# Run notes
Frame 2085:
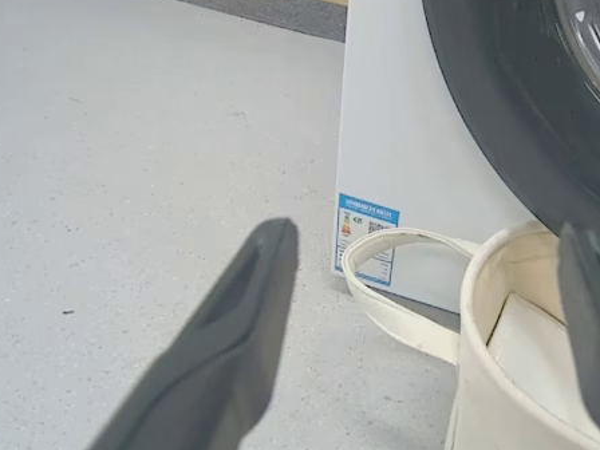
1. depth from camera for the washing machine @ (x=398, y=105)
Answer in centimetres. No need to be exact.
around 59 centimetres
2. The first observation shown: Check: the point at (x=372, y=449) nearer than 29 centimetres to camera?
no
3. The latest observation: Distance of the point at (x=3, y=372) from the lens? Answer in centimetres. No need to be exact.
around 73 centimetres
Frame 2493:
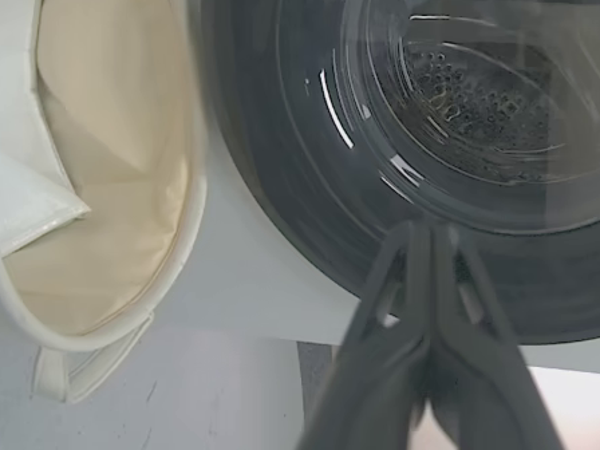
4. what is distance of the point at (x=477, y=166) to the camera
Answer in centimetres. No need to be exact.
around 55 centimetres
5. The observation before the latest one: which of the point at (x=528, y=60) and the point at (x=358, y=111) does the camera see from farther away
the point at (x=358, y=111)
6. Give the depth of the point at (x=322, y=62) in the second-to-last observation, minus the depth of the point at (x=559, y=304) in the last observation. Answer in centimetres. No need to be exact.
77 centimetres
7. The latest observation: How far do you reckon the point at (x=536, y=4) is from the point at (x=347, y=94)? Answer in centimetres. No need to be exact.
around 17 centimetres
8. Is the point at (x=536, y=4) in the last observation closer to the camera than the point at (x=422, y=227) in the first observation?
yes
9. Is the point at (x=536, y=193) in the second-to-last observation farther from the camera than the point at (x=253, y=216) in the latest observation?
no
